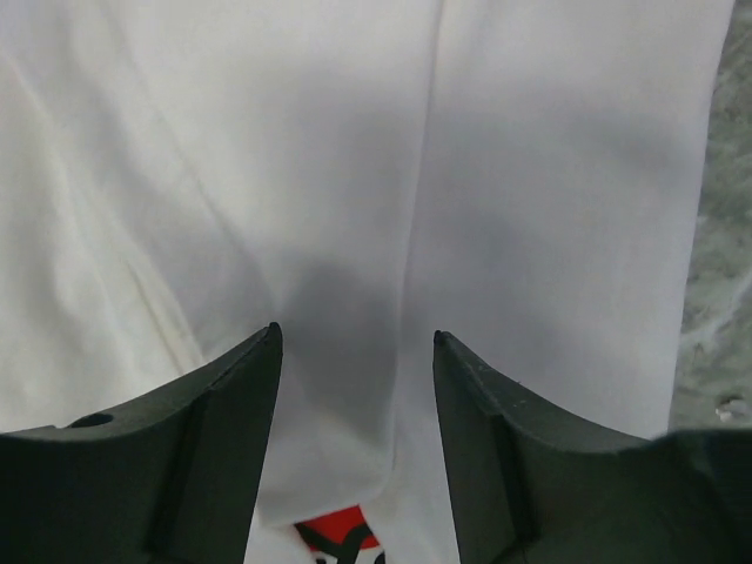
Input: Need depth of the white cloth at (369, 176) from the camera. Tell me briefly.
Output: About 14.4 cm.
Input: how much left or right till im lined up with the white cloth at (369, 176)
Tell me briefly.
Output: 0.4 cm to the right, more or less.
